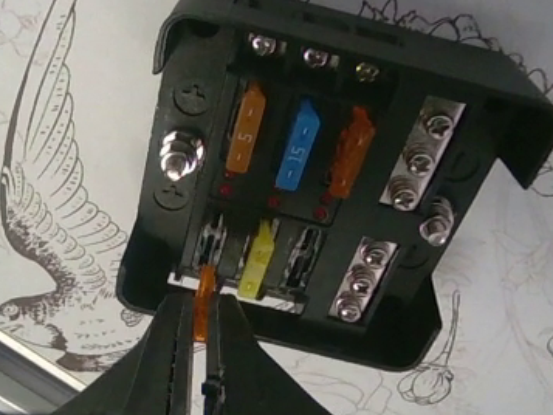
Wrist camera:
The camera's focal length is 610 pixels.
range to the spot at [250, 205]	6.2 inches
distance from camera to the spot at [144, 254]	6.7 inches
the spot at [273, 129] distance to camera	5.7 inches
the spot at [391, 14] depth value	6.2 inches
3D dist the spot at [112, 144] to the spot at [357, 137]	3.0 inches
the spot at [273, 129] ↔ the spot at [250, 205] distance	0.9 inches
